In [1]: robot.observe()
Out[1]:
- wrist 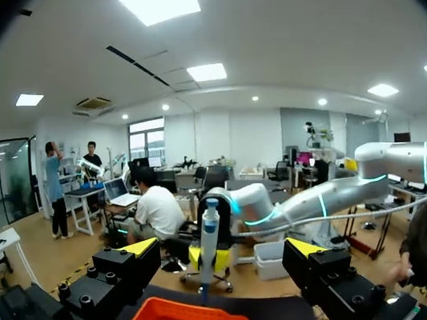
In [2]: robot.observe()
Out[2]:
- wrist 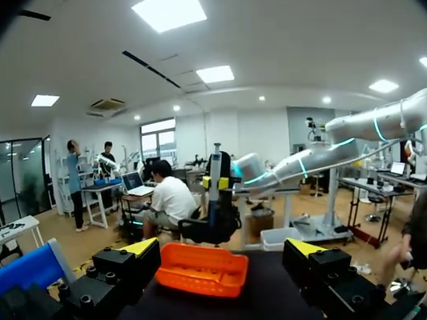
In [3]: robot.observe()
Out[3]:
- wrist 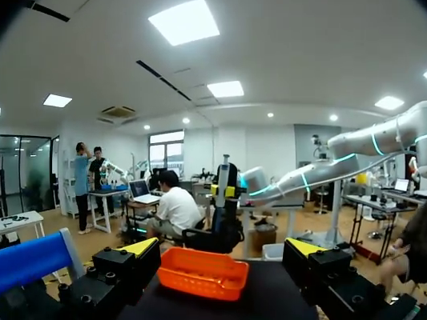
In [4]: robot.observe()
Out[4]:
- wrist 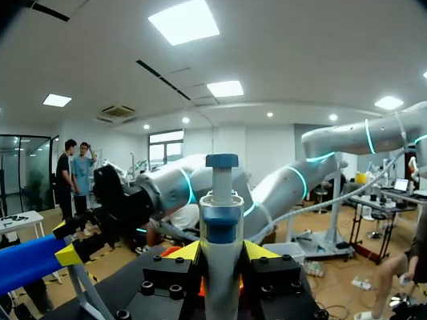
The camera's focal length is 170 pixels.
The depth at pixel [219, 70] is 245 centimetres.
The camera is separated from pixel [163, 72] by 235 centimetres.
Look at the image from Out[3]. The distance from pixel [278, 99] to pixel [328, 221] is 292 centimetres.
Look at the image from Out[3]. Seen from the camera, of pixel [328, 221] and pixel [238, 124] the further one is pixel [238, 124].
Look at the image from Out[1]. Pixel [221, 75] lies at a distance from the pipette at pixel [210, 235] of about 303 centimetres.
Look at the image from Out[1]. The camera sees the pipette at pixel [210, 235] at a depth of 22 centimetres.
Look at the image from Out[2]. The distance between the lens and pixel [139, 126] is 614 centimetres.
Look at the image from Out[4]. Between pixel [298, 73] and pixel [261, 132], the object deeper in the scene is pixel [261, 132].
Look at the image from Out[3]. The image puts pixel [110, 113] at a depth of 367 centimetres.
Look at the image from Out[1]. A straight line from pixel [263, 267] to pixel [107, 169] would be 280 centimetres long.
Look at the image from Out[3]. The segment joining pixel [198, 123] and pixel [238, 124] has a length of 123 centimetres.
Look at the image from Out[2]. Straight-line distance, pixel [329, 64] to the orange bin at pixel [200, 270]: 332 centimetres.
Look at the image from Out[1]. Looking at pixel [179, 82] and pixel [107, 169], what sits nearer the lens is pixel [107, 169].
